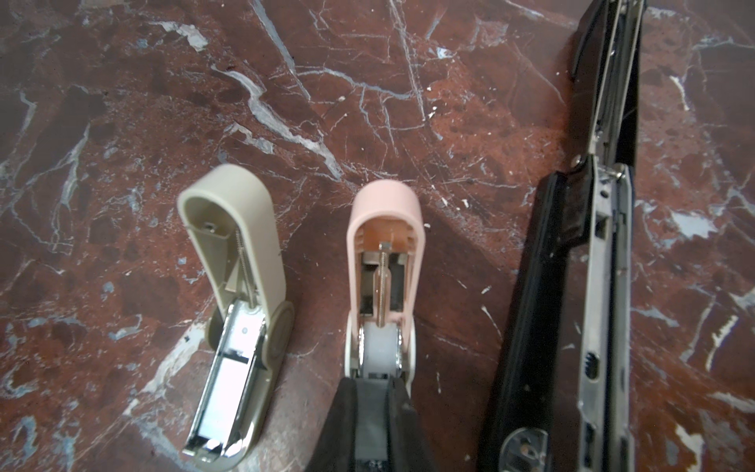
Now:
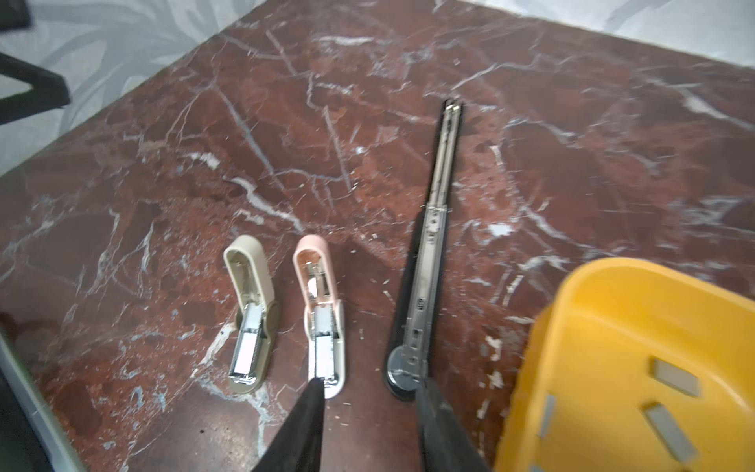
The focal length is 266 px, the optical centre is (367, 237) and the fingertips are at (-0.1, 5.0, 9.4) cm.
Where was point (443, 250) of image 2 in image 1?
[628, 254]
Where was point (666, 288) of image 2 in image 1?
out of view
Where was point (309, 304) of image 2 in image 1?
[357, 315]
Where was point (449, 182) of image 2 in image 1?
[621, 125]
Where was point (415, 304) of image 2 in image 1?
[581, 363]
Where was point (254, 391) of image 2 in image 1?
[236, 466]
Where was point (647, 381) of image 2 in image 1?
out of view
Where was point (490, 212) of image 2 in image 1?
[673, 191]
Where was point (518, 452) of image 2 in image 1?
out of view
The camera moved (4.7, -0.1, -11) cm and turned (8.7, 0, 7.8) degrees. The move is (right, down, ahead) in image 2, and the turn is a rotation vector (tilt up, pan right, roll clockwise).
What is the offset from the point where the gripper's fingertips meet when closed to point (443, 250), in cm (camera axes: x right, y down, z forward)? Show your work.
Same point in image 1: (628, 254)
Lens distortion: small
Corrected for the turn = (628, 254) rotated by (-8.7, 0, -7.8) degrees = (634, 259)
Disparity in x = 634 - 443 = 191 px
Pixels from centre = 634 - 367 = 267 px
Depth = (focal length × move right - pixels from centre × move ahead) / disparity = (266 × 4.7 - 267 × (-11)) / 191 = (1250.2 - (-2937)) / 191 = 4187.2 / 191 = 21.9 cm
Right of the camera = (x - centre x) × depth / focal length = (443 - 367) × 21.9 / 266 = 6.3 cm
Down from the camera = (y - centre y) × depth / focal length = (250 - 237) × 21.9 / 266 = 1.1 cm
Offset = (right, down, depth) - fingertips = (6.3, 1.1, 21.9) - (-0.1, 5.0, 9.4) = (6.4, -3.9, 12.5) cm
Between the fingers? no
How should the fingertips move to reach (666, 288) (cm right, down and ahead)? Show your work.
Same point in image 1: out of view, so can't triangulate
Depth ≈ 16.4 cm
Right of the camera ≈ 18.5 cm
Down from the camera ≈ 2.9 cm
Offset = (right, down, depth) - fingertips = (18.5, 2.9, 16.4) - (-0.1, 5.0, 9.4) = (18.6, -2.1, 7.0) cm
Between the fingers? no
